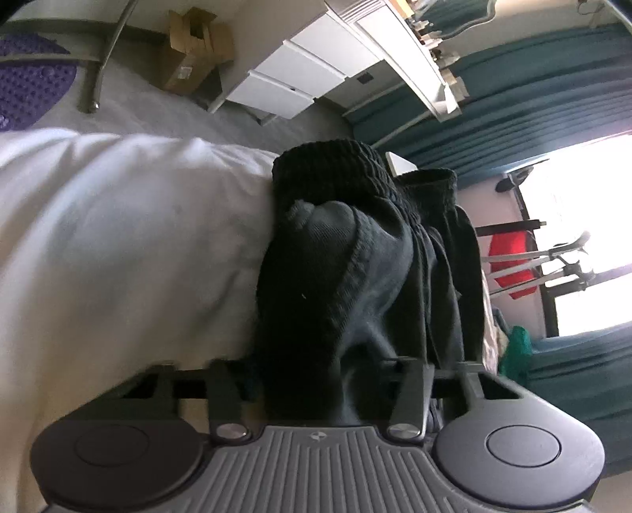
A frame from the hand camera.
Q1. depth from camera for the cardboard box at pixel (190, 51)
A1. 28.3 inches

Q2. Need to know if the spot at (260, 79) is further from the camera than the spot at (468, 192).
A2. nope

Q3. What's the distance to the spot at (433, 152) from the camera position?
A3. 68.4 inches

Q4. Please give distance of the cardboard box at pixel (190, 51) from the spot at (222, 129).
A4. 15.1 inches

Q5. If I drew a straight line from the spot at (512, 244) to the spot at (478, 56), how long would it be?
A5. 53.8 inches

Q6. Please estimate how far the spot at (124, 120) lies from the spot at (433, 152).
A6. 70.0 inches

